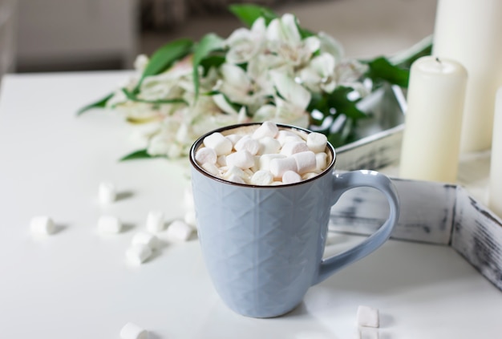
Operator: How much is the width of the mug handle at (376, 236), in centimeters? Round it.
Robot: 4 centimeters
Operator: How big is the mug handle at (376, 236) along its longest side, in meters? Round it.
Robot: 0.08 meters
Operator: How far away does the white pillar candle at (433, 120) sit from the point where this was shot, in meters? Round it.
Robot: 0.71 meters
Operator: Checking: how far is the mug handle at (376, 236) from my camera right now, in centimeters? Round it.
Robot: 62 centimeters
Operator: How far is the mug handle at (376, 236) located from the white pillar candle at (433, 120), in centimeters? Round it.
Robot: 13 centimeters
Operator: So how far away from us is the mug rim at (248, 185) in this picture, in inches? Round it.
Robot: 22 inches
